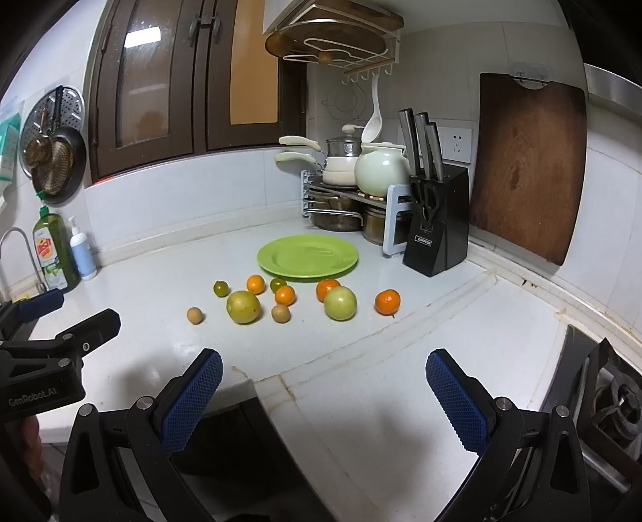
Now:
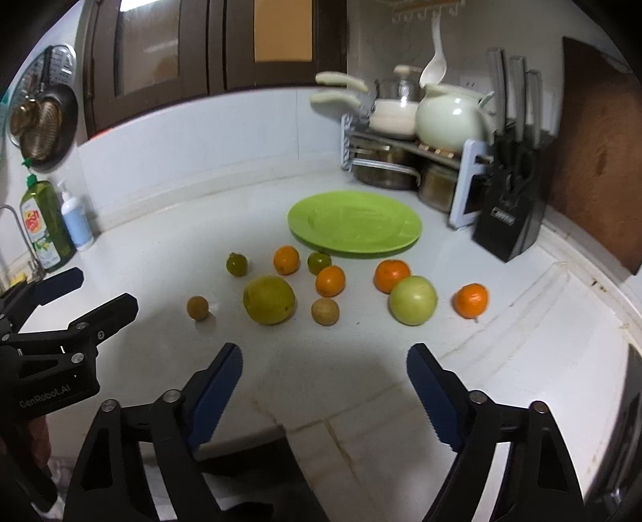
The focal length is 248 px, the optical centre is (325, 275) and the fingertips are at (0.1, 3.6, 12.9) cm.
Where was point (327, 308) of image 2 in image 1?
[280, 310]
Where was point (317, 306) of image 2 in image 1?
[274, 309]
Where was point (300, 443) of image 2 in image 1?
[262, 388]
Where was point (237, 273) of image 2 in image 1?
[221, 294]
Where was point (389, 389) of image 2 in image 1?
[321, 357]
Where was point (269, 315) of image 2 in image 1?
[243, 314]
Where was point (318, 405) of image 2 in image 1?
[274, 367]
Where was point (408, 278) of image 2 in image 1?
[335, 288]
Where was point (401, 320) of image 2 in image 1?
[332, 317]
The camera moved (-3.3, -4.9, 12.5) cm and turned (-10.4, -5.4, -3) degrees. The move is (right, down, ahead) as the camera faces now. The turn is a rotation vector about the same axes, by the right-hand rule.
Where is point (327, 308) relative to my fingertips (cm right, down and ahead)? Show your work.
Same point in image 1: (280, 310)
Lens distortion: small
Corrected for the turn = (280, 310) rotated by (10.4, 5.4, 3) degrees = (304, 263)
Shift in y = 263 − 308 = -45 px
Pixels from centre = 263 − 275 = -12 px
Depth = (focal length × move down − pixels from centre × move ahead) / shift = (248 × (-4.9) − (-12) × 12.5) / (-45) = (-1215.2 − (-150)) / (-45) = -1065.2 / (-45) = 23.7 cm
Right of the camera = (x − centre x) × depth / focal length = (327 − 325) × 23.7 / 248 = 0.2 cm
Down from the camera = (y − centre y) × depth / focal length = (308 − 275) × 23.7 / 248 = 3.2 cm
Offset = (right, down, depth) − fingertips = (0.2, 3.2, 23.7) − (0.1, 3.6, 12.9) = (0.1, -0.4, 10.8) cm
If I closed now, would that point be between the fingertips? no
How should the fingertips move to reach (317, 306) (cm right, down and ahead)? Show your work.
Same point in image 1: (274, 309)
Lens distortion: small
Corrected for the turn = (274, 309) rotated by (10.4, 5.4, 3) degrees = (298, 262)
Shift in y = 262 − 306 = -44 px
Pixels from centre = 262 − 275 = -13 px
Depth = (focal length × move down − pixels from centre × move ahead) / shift = (248 × (-4.9) − (-13) × 12.5) / (-44) = (-1215.2 − (-162.5)) / (-44) = -1052.7 / (-44) = 23.9 cm
Right of the camera = (x − centre x) × depth / focal length = (317 − 325) × 23.9 / 248 = -0.8 cm
Down from the camera = (y − centre y) × depth / focal length = (306 − 275) × 23.9 / 248 = 3.0 cm
Offset = (right, down, depth) − fingertips = (-0.8, 3.0, 23.9) − (0.1, 3.6, 12.9) = (-0.9, -0.6, 11.0) cm
If I closed now, would that point be between the fingertips? no
